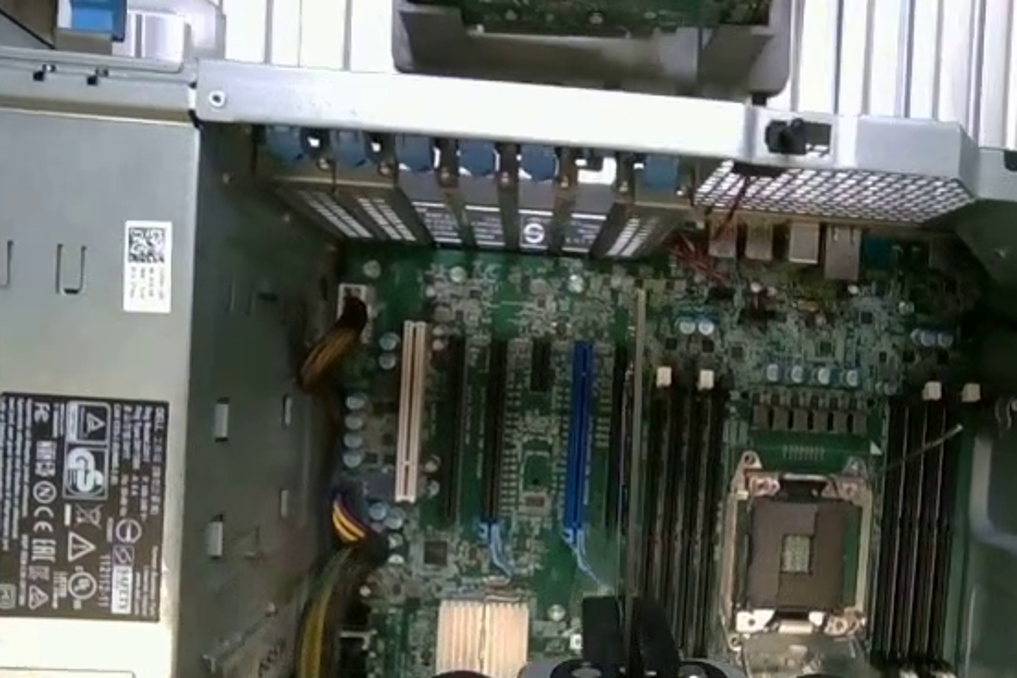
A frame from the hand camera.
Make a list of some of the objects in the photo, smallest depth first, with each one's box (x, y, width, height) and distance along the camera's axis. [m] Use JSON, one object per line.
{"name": "white PCI slot", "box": [395, 322, 35, 181], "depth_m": 0.344}
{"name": "black RAM slot", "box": [530, 338, 24, 55], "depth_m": 0.351}
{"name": "black RAM slot", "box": [482, 340, 26, 184], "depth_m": 0.354}
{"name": "black RAM slot", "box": [441, 336, 24, 188], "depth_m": 0.354}
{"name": "blue PCIe slot", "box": [563, 342, 31, 231], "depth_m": 0.354}
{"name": "black RAM slot", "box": [640, 388, 29, 215], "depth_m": 0.360}
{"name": "black RAM slot", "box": [605, 344, 24, 187], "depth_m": 0.361}
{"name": "black RAM slot", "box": [664, 390, 39, 257], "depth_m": 0.362}
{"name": "black RAM slot", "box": [910, 401, 37, 266], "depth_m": 0.365}
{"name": "CPU socket", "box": [721, 452, 153, 197], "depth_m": 0.368}
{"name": "black RAM slot", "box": [927, 412, 37, 251], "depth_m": 0.369}
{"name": "black RAM slot", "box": [892, 402, 37, 263], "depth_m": 0.370}
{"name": "black RAM slot", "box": [870, 399, 38, 268], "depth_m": 0.372}

